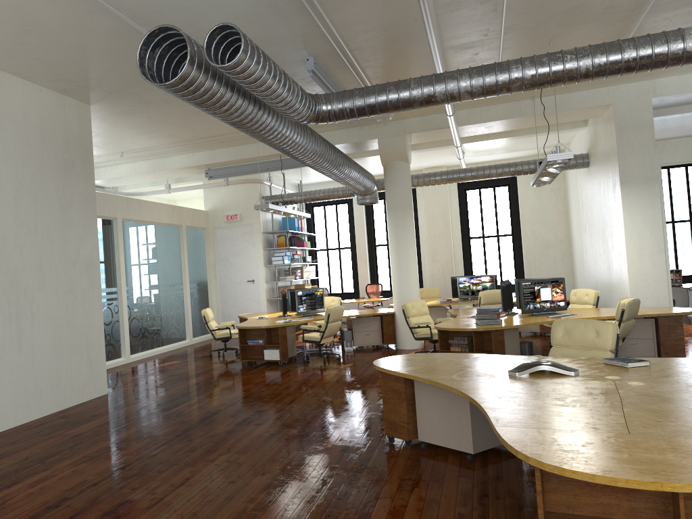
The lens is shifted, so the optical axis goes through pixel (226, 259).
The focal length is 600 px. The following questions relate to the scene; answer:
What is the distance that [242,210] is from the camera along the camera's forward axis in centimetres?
1625

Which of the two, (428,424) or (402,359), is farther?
(402,359)

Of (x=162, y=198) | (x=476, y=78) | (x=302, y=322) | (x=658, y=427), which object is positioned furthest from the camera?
(x=162, y=198)

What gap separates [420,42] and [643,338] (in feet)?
17.7

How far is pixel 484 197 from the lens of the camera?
2435 centimetres

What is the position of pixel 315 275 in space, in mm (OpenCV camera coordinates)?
(2909, 515, 19449)

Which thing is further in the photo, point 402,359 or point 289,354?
point 289,354

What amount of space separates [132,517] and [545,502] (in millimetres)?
2661

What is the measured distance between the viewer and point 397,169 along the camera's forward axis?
38.7ft

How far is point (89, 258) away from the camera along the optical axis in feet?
29.4

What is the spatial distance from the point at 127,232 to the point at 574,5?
896cm

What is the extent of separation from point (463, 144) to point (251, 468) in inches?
426

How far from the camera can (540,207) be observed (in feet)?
54.8

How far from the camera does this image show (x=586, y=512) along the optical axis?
295 centimetres

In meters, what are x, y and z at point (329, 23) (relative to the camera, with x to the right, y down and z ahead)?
(1.14, -2.62, 6.64)

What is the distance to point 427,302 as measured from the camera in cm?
1401

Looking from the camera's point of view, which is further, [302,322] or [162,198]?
[162,198]

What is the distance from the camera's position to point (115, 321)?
12299 mm

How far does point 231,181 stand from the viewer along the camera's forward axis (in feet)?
50.9

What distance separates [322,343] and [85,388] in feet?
14.3

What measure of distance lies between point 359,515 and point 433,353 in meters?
2.51

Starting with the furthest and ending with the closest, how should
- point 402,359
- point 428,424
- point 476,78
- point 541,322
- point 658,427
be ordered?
point 541,322, point 476,78, point 402,359, point 428,424, point 658,427

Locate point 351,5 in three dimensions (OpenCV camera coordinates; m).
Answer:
(1.33, -2.69, 6.34)
